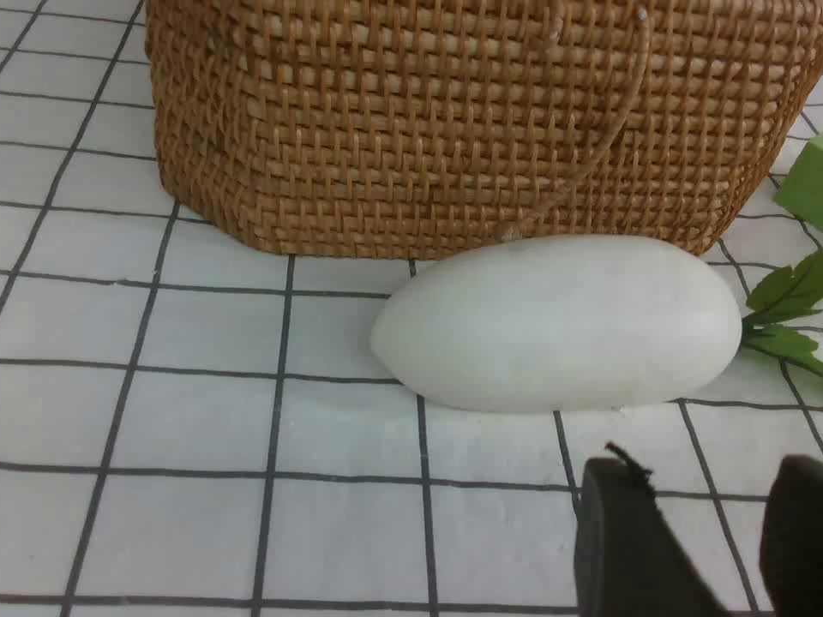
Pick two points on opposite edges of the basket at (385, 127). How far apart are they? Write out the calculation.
True size: about 24.0 cm
Opposite edges: (155, 129), (787, 129)
Apparent size = 787 - 155 = 632 px
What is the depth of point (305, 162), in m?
0.268
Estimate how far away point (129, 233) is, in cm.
29.6
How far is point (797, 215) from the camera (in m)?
0.367
